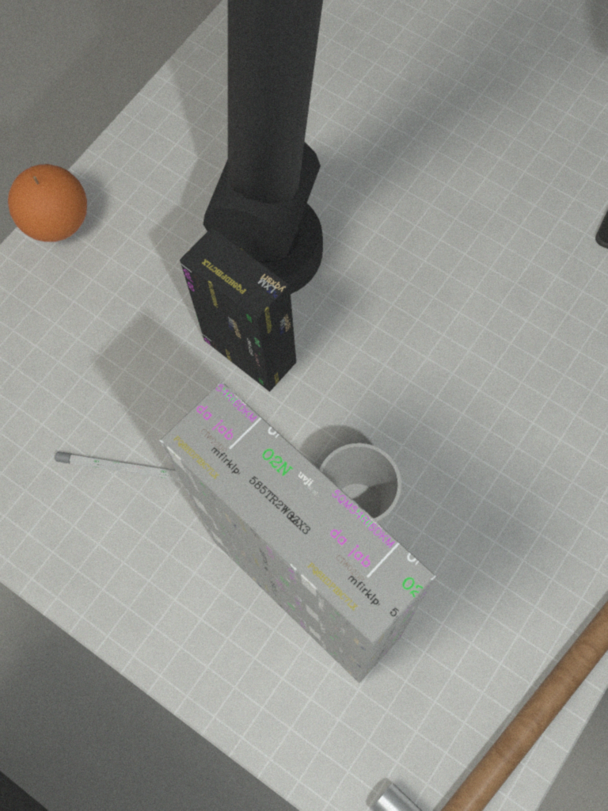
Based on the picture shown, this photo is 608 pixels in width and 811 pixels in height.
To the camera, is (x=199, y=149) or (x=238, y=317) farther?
(x=199, y=149)

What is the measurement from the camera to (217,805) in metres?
1.632

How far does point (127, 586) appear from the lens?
847 mm

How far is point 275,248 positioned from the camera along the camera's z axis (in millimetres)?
852

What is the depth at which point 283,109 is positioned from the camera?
0.694 m

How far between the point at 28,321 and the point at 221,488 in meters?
0.454

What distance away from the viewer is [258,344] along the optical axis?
808 mm

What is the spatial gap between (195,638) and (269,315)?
290 mm

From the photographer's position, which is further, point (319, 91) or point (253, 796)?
point (253, 796)

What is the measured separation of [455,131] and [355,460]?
0.400m

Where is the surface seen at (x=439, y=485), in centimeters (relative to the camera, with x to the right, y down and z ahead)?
(12.5, 7.4, 87.1)

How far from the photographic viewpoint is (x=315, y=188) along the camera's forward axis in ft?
3.233

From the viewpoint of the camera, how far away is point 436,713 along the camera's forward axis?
31.58 inches

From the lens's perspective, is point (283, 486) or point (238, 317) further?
point (238, 317)

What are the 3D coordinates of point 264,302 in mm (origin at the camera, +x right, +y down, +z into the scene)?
(-32, -83, 760)

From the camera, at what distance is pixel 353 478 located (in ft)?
2.818

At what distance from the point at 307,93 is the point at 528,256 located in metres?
0.344
